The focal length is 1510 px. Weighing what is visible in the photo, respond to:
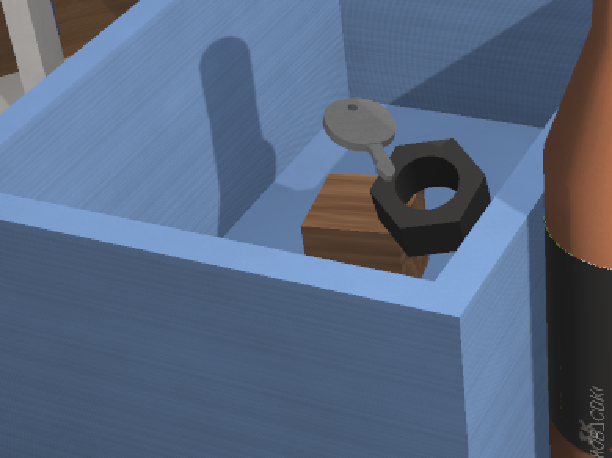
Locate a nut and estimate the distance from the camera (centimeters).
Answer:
(421, 174), 58.9 centimeters

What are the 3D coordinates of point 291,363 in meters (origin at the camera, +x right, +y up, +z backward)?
(-0.005, -0.041, -0.457)

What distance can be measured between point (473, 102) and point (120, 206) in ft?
0.689

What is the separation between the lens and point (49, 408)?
52.9 centimetres

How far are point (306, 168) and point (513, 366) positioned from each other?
0.265 metres

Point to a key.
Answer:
(363,130)

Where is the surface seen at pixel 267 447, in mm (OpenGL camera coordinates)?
(-12, -70, -485)

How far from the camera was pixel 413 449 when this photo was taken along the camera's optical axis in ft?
1.485

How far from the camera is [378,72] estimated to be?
2.451 ft

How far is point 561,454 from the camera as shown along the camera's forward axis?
493 mm

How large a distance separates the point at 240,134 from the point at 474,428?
26.2cm

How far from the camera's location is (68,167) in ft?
1.842

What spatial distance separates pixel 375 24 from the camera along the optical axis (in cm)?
73.2

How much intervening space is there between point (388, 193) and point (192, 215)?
108 millimetres

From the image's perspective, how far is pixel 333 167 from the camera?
71.2 centimetres

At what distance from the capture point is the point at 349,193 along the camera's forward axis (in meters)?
0.616
